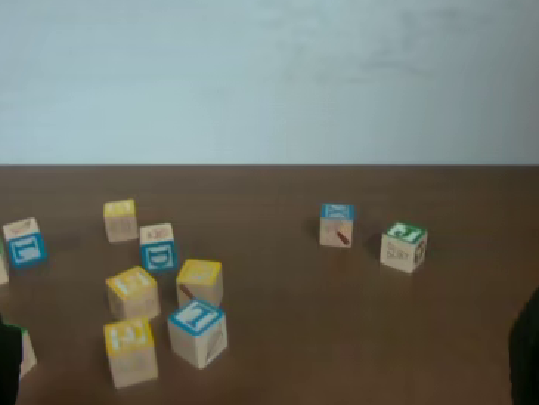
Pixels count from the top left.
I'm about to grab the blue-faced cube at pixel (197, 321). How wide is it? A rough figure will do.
Something like 5 centimeters.

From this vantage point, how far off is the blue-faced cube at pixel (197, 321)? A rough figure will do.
Maybe 33 centimeters.

